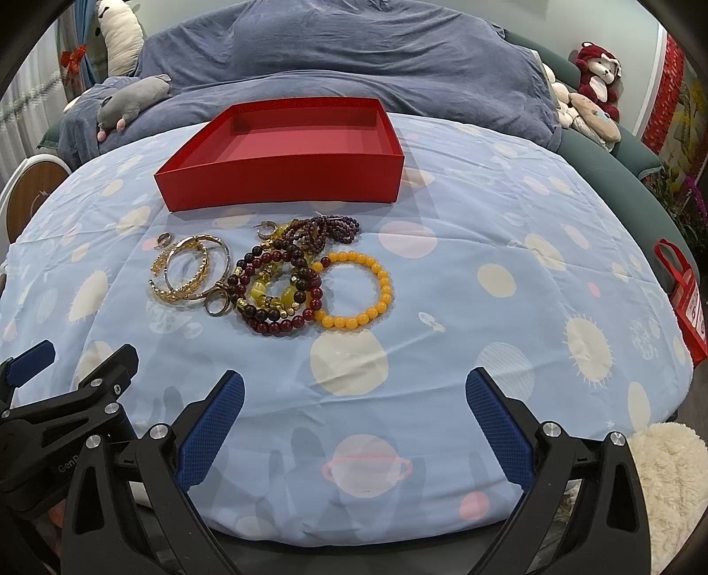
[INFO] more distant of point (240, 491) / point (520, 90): Point (520, 90).
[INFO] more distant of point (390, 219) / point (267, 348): Point (390, 219).
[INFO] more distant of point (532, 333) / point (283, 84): Point (283, 84).
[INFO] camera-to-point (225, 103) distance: 70.8 cm.
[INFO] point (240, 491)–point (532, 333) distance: 21.6 cm.
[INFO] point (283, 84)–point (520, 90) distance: 104.6 cm.
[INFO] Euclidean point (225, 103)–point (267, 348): 99.0 cm.
